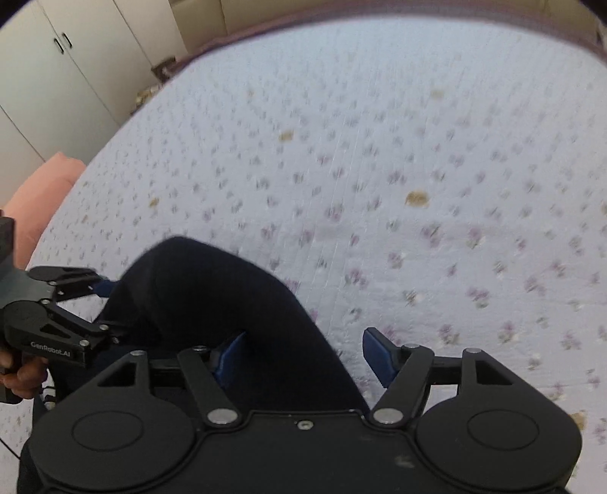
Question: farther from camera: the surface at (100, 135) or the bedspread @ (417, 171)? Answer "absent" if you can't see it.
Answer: I'd go with the surface at (100, 135).

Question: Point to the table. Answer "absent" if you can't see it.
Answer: absent

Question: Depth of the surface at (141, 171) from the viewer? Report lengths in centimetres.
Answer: 41.3 cm.

